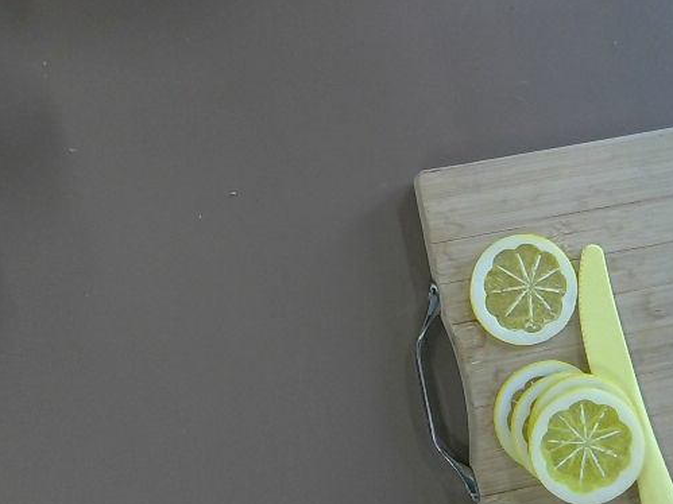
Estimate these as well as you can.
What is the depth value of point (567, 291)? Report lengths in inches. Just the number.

12.9

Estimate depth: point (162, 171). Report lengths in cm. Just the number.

34.6

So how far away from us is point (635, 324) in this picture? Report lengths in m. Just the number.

0.332

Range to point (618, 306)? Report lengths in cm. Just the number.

33.2

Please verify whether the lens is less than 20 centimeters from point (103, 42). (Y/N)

N

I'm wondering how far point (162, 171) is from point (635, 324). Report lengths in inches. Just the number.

10.6

